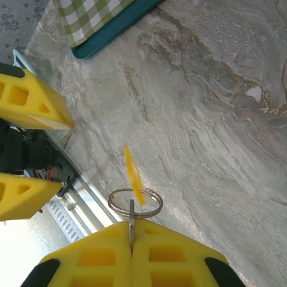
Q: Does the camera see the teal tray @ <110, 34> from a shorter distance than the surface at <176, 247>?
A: no
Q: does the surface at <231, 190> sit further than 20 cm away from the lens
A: yes
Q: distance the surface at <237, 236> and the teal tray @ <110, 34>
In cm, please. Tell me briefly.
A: Straight line: 40.8 cm.
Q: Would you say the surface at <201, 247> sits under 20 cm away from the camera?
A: yes
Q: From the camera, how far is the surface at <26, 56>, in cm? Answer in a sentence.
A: The camera is 58.3 cm from the surface at <26, 56>.
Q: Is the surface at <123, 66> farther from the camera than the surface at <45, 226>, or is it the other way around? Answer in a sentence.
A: My answer is the surface at <45, 226>.
